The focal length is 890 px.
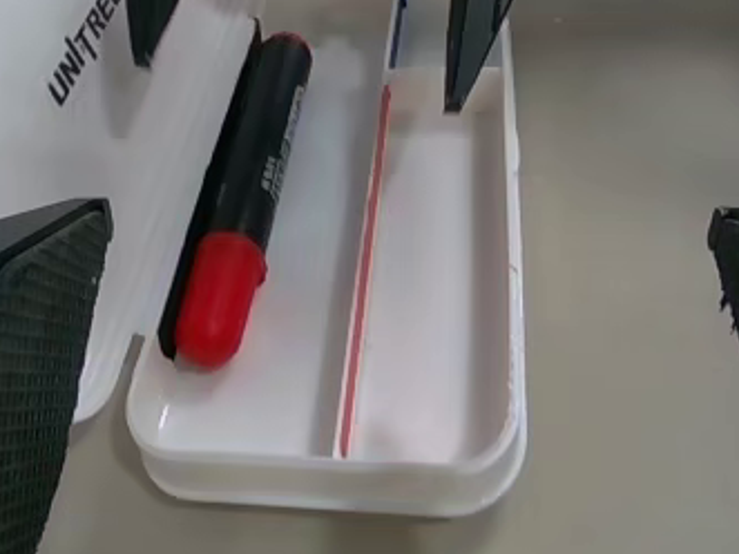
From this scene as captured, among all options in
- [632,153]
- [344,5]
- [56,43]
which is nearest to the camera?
[56,43]

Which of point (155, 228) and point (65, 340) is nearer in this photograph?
point (65, 340)

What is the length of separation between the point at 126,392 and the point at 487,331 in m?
0.09

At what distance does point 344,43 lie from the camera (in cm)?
30.2

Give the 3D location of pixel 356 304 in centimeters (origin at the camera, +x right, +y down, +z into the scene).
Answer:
(-0.4, 0.7, 22.9)

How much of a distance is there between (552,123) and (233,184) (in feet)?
0.33

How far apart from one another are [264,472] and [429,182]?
4.04 inches

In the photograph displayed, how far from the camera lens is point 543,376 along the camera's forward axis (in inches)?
8.37

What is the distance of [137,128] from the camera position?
234 mm

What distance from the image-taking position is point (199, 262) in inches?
8.99

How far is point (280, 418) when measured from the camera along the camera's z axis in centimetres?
21.2

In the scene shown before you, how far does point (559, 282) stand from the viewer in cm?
22.9

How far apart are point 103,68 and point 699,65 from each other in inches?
7.31

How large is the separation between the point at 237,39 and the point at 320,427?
14.1 centimetres

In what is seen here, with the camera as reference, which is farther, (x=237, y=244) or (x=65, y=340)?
(x=237, y=244)

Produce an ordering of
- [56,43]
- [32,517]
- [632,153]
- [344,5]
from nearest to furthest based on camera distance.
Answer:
1. [32,517]
2. [56,43]
3. [632,153]
4. [344,5]

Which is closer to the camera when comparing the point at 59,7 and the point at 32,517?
the point at 32,517

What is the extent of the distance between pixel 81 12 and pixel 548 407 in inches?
5.97

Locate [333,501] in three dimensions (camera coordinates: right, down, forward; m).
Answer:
(-0.008, 0.047, 0.190)

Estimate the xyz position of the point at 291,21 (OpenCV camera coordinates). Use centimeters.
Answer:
(-2.8, -9.3, 31.1)

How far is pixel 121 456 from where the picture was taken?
0.21 meters

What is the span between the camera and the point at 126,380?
8.76 inches

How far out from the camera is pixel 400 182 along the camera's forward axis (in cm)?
25.5
